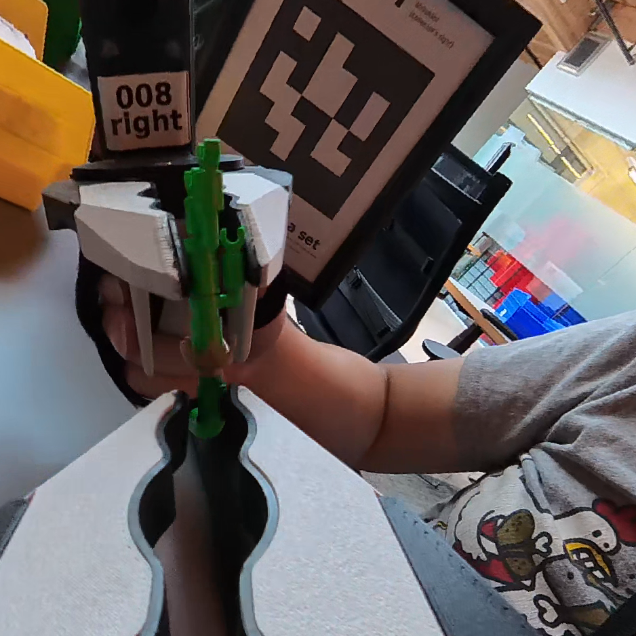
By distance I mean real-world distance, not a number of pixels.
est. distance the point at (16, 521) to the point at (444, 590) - 6.7 cm
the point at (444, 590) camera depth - 7.5 cm
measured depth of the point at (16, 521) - 7.7 cm
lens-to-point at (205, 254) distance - 13.0 cm
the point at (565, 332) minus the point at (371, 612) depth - 39.3 cm
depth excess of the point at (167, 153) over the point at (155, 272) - 13.6 cm
